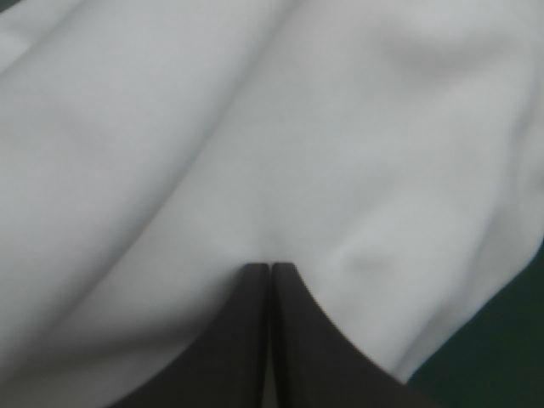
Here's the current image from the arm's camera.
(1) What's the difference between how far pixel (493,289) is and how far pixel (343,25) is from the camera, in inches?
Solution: 1.3
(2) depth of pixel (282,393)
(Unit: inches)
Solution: 3.6
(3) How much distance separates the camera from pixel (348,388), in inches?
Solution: 2.5
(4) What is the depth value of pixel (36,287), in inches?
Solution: 3.4
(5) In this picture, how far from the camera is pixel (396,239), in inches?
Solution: 5.5
